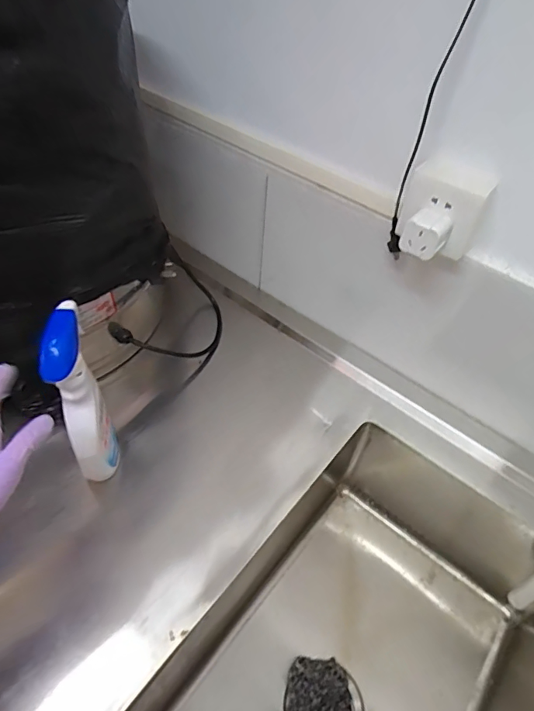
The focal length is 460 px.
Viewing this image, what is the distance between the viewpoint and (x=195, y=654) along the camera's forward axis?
66.4cm

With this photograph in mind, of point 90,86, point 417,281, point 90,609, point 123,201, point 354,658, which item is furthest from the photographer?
point 90,609

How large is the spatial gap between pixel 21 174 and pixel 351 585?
77.6cm

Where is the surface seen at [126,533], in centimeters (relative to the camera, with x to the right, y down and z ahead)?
(-27.4, 34.7, 91.6)

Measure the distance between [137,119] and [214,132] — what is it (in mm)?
228

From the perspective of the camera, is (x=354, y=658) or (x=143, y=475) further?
(x=143, y=475)

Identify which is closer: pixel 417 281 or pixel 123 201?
pixel 123 201

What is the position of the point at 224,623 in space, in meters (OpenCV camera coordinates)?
(-0.063, 0.397, 0.698)

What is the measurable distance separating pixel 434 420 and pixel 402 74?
0.81 metres

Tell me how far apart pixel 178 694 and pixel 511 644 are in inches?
19.71

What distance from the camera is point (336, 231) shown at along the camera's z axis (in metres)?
0.71

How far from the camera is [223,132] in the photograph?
0.70 m

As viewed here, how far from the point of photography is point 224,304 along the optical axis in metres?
0.91

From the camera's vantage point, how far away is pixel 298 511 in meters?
0.77

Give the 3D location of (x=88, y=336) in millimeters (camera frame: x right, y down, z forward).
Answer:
(-259, -27, 674)

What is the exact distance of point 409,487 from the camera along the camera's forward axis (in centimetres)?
84.8

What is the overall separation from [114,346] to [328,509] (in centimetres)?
47.7

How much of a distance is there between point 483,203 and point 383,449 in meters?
0.47

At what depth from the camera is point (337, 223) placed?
27.36 inches

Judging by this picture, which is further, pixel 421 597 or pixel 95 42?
pixel 421 597

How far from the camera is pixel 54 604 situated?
835 millimetres

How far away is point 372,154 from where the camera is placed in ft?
3.96

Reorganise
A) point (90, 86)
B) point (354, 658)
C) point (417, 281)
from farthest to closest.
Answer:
point (354, 658)
point (417, 281)
point (90, 86)
